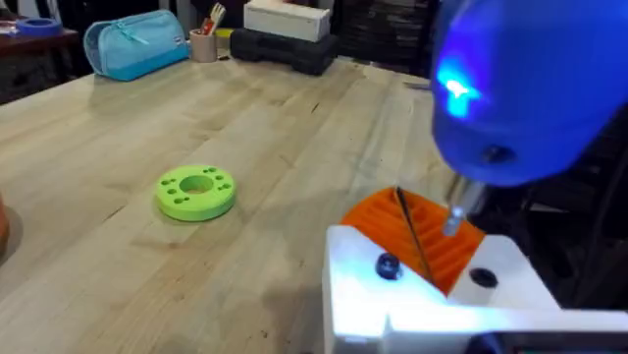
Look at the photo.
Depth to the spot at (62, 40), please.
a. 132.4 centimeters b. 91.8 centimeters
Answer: a
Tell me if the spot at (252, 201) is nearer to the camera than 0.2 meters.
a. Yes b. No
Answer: b
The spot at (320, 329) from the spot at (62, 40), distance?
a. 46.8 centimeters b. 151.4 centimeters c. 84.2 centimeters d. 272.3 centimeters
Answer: b
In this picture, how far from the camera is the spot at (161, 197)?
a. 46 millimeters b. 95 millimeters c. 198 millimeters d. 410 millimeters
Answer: d
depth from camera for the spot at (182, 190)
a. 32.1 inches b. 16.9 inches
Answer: b
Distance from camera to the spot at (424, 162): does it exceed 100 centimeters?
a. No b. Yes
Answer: a
